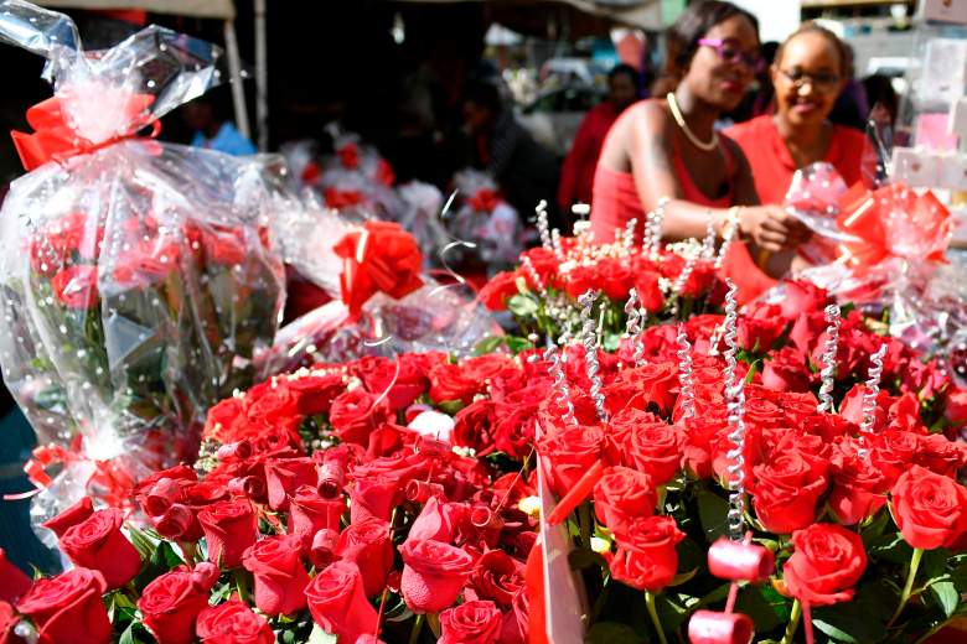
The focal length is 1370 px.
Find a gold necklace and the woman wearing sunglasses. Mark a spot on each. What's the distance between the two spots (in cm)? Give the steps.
Gold necklace: at (687, 130), depth ≈ 289.6 cm
Woman wearing sunglasses: at (801, 117), depth ≈ 303.3 cm
Difference in the image plane ≈ 27.7 cm
Depth difference = 303.3 − 289.6 = 13.7 cm
Total distance = √(difference in the image plane² + depth difference²) = √(27.7² + 13.7²) = 30.9 cm
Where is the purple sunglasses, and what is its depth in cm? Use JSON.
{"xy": [733, 53], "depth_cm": 285.3}
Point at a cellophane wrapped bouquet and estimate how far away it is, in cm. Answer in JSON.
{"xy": [885, 256], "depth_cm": 247.9}
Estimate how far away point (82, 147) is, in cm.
228.3
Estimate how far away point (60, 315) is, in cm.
220.4
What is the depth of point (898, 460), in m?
1.647
